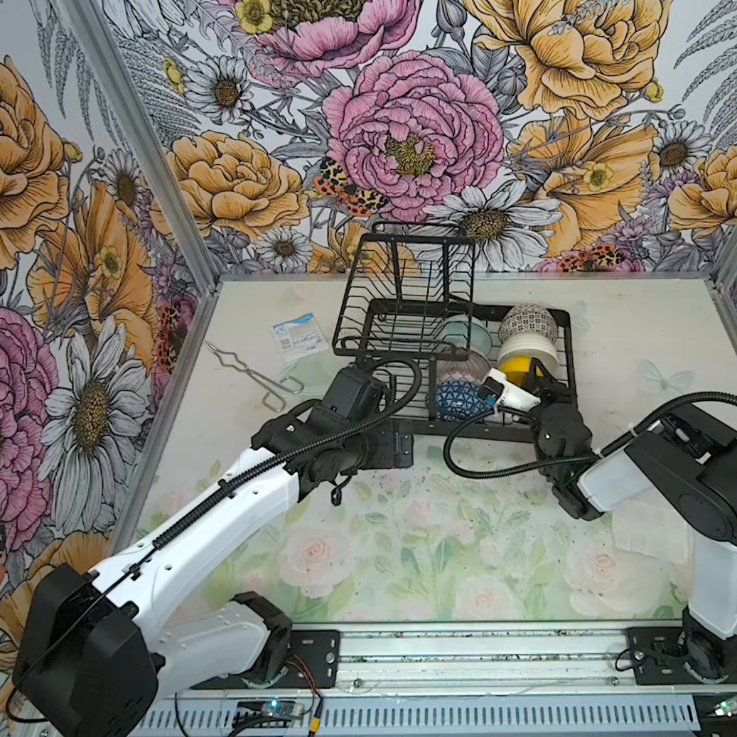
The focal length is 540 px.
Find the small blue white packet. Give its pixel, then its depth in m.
(298, 337), 1.120 m
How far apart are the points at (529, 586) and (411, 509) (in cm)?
22.0
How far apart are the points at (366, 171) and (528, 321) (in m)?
0.442
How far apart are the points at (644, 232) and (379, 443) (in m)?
0.792
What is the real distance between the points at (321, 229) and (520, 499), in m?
0.699
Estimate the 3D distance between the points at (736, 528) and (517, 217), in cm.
78.8
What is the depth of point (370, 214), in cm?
115.2
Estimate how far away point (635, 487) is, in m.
0.644
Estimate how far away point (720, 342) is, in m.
1.145
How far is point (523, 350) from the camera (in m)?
0.967
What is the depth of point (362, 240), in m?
0.961
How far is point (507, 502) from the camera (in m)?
0.904
